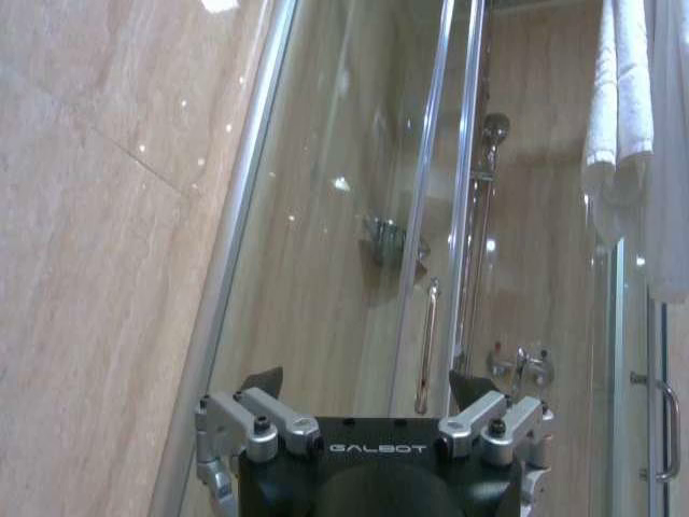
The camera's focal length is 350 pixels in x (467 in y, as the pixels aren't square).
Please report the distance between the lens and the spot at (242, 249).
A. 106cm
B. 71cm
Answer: B.
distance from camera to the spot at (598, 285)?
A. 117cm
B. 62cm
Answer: A.
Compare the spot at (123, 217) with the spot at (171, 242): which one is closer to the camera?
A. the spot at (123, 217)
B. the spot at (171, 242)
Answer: A.
